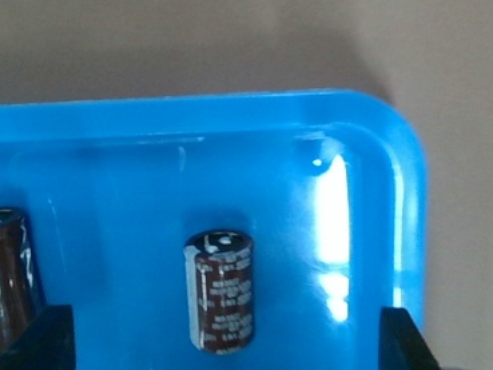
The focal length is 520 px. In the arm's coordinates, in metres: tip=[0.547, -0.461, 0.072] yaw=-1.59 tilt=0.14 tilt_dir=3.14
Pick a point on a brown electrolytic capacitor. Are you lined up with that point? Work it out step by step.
Brown electrolytic capacitor: pixel (218, 254)
Where the gripper would land: (233, 263)
Error right in the image ≈ -0.006 m
Error up in the image ≈ 0.004 m
Image right, in the arm's axes = (cos(yaw), sin(yaw)) = (cos(-1.59), sin(-1.59)) = (-0.019, -1.000)
Image up, in the arm's axes = (-sin(yaw), cos(yaw)) = (1.000, -0.019)
Move = error right · image right + error up · image up = -0.006 · (-0.019, -1.000) + 0.004 · (1.000, -0.019) = (0.004, 0.006) m
Target = tip + move = (0.547, -0.461) + (0.004, 0.006) = (0.551, -0.455) m
Distance to move = √(0.004² + 0.006²) = 0.007 m
Lined up (within 0.02 m)? 0.007 < 0.02, so yes
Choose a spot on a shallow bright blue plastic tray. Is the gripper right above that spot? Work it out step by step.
Shallow bright blue plastic tray: pixel (315, 172)
Where the gripper would land: (233, 263)
Error right in the image ≈ 0.036 m
Error up in the image ≈ 0.030 m
Image right, in the arm's axes = (cos(yaw), sin(yaw)) = (cos(-1.59), sin(-1.59)) = (-0.019, -1.000)
Image up, in the arm's axes = (-sin(yaw), cos(yaw)) = (1.000, -0.019)
Move = error right · image right + error up · image up = 0.036 · (-0.019, -1.000) + 0.030 · (1.000, -0.019) = (0.029, -0.037) m
Target = tip + move = (0.547, -0.461) + (0.029, -0.037) = (0.576, -0.498) m
Distance to move = √(0.029² + (-0.037)²) = 0.047 m
Lined up (within 0.02 m)? 0.047 ≥ 0.02, so no
